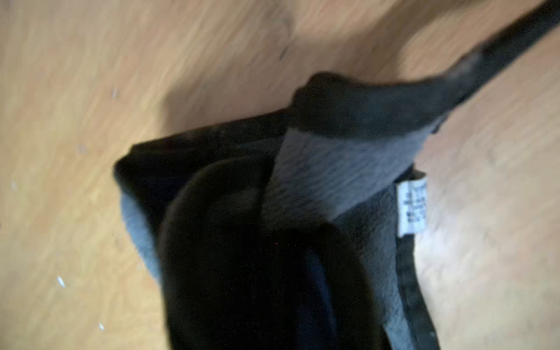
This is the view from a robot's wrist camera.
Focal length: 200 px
### Is point (x=128, y=283) set back farther from the camera than point (x=470, y=245)?
Yes.

### How far into the scene is point (x=503, y=335), counting from the camera? Answer in inches. Leave out the unit.
3.2

### Relative to the camera, is point (x=289, y=45) nearer than point (x=91, y=165)?
Yes.

